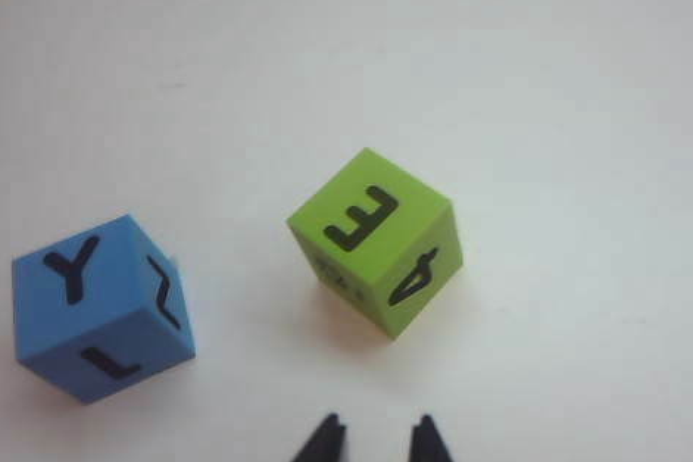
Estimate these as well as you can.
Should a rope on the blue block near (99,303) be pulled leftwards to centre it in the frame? No.
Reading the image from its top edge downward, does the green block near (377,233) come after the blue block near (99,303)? No.
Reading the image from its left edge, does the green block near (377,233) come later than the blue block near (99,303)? Yes.
